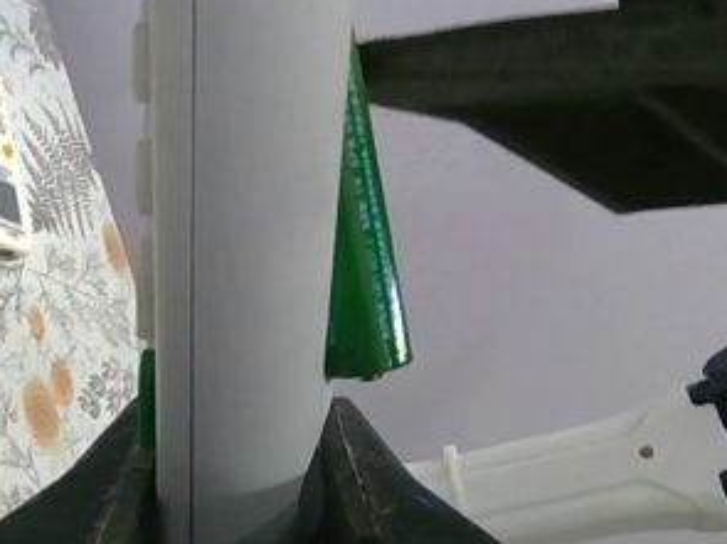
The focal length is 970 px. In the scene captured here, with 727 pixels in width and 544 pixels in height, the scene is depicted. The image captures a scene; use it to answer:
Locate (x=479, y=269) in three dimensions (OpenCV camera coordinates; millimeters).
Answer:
(90, -1, 786)

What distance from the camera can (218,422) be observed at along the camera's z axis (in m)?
0.095

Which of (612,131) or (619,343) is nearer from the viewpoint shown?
(612,131)

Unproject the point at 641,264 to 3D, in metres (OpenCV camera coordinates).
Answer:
(0.215, -0.005, 0.784)

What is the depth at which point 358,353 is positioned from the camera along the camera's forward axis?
0.106 meters

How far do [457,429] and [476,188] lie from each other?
0.202m

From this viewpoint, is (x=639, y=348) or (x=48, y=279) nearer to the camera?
(x=48, y=279)

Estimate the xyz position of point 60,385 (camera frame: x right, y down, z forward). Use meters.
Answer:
(-0.178, 0.067, 0.550)

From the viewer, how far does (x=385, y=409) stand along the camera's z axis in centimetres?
81.4

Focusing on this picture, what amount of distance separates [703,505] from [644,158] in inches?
13.26

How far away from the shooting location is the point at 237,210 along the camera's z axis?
3.39 inches

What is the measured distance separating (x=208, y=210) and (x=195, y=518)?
3.4cm

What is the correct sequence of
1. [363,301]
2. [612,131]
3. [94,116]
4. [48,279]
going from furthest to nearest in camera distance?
[94,116]
[48,279]
[612,131]
[363,301]

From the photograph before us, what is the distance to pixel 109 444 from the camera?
0.117m

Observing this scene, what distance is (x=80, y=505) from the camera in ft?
0.312

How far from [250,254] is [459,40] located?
3.9 cm

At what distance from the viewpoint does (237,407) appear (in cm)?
9.5

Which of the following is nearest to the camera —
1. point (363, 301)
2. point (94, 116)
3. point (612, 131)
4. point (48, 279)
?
point (363, 301)

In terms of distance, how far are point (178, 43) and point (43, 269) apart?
52.1cm

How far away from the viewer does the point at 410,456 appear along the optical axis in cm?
82.2

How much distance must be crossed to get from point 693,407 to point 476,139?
0.346 metres

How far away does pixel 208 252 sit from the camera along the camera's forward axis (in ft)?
0.287
